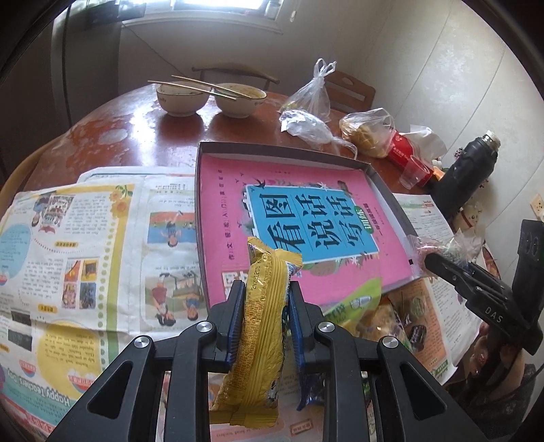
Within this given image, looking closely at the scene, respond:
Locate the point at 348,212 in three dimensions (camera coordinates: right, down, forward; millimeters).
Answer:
(118, -30, 290)

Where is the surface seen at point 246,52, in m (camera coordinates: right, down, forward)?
(-0.123, -1.032, 0.868)

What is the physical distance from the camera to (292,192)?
0.28 metres

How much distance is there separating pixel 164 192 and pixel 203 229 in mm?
80

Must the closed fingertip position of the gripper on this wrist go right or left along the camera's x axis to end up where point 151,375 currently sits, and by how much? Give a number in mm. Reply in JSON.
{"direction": "left", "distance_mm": 42}

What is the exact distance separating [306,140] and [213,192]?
261 mm

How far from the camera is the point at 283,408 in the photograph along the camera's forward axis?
0.13 m

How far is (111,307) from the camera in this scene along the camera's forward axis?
0.459 feet

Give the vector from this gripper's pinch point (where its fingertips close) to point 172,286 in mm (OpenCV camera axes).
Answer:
(-87, 14, 43)

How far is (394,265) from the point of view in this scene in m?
0.25

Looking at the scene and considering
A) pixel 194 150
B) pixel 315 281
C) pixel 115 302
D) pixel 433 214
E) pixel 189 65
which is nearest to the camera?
pixel 115 302

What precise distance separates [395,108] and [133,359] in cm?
140.2

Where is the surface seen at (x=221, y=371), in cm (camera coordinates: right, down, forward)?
(-1.8, 5.4, 6.7)

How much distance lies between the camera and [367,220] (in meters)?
0.29

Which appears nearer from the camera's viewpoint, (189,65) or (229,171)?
(229,171)

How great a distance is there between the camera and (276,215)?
0.25 metres

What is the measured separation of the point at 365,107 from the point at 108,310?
150.7 centimetres

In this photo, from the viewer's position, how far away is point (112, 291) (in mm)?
148

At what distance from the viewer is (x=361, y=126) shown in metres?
0.44

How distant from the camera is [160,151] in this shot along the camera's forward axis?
0.28m

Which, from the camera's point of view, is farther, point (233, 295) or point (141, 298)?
point (141, 298)

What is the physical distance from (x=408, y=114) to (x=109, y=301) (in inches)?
53.60

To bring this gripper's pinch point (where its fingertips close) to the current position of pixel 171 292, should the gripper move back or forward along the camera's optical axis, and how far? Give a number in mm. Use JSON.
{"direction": "forward", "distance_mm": 40}

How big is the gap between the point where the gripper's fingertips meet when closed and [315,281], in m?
0.09

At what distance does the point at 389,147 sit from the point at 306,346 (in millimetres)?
577

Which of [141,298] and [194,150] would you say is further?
[194,150]

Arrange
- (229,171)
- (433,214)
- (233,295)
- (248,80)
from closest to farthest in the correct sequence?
(233,295), (229,171), (433,214), (248,80)
